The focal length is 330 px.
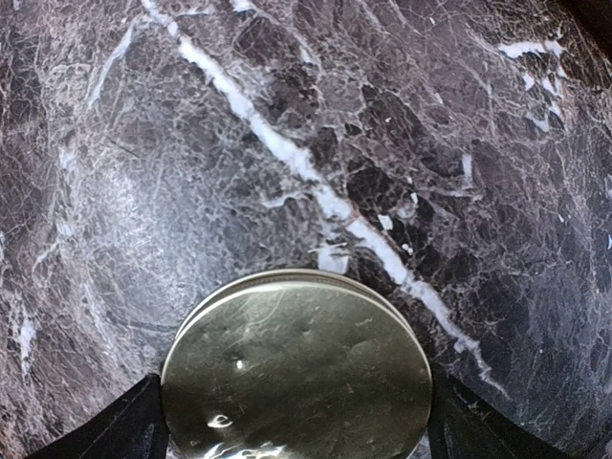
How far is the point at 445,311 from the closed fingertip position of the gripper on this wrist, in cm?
5.4

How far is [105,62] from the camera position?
0.310 feet

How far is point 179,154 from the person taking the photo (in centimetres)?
9.5

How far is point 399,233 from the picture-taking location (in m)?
0.095

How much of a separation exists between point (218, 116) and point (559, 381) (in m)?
0.165

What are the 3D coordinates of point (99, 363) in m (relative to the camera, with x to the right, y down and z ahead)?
(-0.070, 0.047, 0.096)

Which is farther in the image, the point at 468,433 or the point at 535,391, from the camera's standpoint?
the point at 535,391

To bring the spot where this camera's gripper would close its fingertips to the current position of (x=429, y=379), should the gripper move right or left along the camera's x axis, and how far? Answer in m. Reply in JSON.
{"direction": "right", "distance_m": 0.039}

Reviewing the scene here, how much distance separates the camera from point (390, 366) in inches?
3.36

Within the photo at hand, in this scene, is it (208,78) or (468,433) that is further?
(208,78)

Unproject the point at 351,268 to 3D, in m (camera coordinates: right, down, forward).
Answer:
(0.016, 0.011, 0.095)

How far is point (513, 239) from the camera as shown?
0.311 ft

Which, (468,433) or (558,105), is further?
(558,105)

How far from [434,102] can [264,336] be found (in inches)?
3.47

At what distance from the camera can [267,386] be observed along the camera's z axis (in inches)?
3.37

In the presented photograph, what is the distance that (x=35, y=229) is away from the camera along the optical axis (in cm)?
9.5

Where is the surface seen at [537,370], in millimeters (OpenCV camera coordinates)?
(93, 54, 95)

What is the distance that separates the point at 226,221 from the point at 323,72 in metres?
0.055

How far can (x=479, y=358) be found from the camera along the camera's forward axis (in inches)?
3.75

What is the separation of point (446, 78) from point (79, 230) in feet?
0.439

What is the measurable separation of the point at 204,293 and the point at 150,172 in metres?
0.041

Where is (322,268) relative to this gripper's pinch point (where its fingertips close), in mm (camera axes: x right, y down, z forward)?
(7, -41, 1)

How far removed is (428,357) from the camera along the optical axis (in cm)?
9.5

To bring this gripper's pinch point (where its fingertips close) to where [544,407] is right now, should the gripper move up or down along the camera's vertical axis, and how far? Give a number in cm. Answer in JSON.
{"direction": "down", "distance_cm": 2.2}
